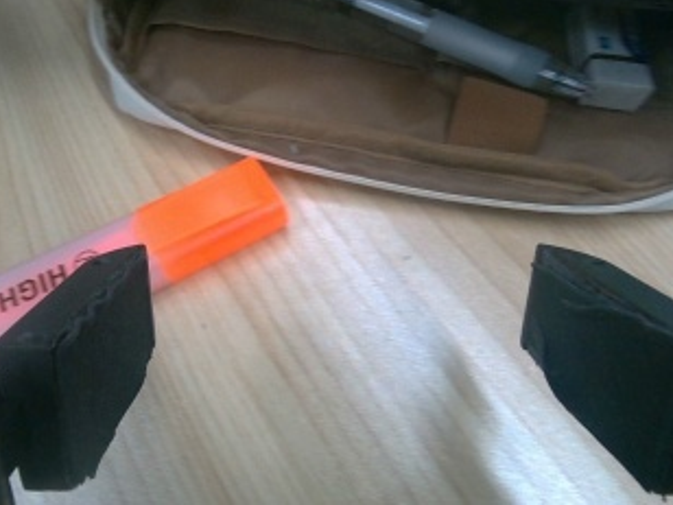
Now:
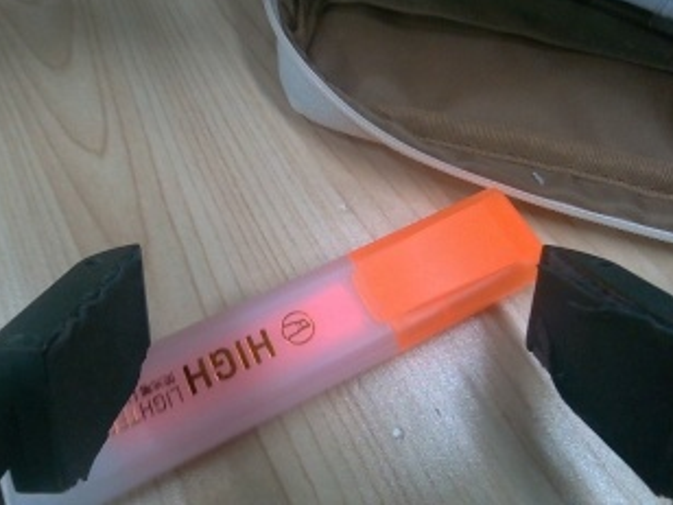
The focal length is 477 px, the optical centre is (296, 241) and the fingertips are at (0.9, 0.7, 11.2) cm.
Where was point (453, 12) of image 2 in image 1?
[245, 27]
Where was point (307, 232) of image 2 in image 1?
[121, 202]
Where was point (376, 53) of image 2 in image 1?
[187, 62]
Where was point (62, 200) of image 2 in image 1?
out of view
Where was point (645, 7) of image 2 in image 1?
[382, 17]
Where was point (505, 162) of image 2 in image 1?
[274, 139]
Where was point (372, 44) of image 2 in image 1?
[184, 55]
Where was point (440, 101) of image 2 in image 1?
[231, 97]
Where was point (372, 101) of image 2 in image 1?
[178, 99]
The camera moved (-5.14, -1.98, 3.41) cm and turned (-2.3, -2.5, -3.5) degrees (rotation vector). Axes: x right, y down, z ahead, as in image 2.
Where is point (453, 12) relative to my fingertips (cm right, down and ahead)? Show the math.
In image 1: (245, 27)
Lens distortion: small
Without the rotation = (245, 27) rotated by (2.3, 2.5, 3.5) degrees = (279, 2)
Parallax in x = 279 - 453 = -174 px
Pixels from centre = 279 - 296 = -17 px
Depth = (focal length · move right - pixels from centre · move ahead) / parallax = (477 · (-5.14) - (-17) · 3.41) / (-174) = (-2451.78 - (-57.97)) / (-174) = -2393.81 / (-174) = 13.8 cm
Right of the camera ≈ 4.6 cm
Down from the camera ≈ -6.7 cm
Offset = (right, down, depth) - fingertips = (4.6, -6.7, 13.8) - (0.9, 0.7, 11.2) = (3.7, -7.4, 2.6) cm
Would closing now pinch that exact spot? no
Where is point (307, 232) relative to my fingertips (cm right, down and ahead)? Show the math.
In image 1: (121, 202)
Lens distortion: small
Without the rotation = (121, 202) rotated by (2.3, 2.5, 3.5) degrees = (147, 173)
Parallax in x = 147 - 307 = -160 px
Pixels from centre = 147 - 296 = -149 px
Depth = (focal length · move right - pixels from centre · move ahead) / parallax = (477 · (-5.14) - (-149) · 3.41) / (-160) = (-2451.78 - (-508.09)) / (-160) = -1943.69 / (-160) = 12.1 cm
Right of the camera = (x - centre x) · depth / focal length = (307 - 296) · 12.1 / 477 = 0.3 cm
Down from the camera = (y - centre y) · depth / focal length = (232 - 241) · 12.1 / 477 = -0.2 cm
Offset = (right, down, depth) - fingertips = (0.3, -0.2, 12.1) - (0.9, 0.7, 11.2) = (-0.6, -0.9, 0.9) cm
Would closing now pinch that exact spot? maybe
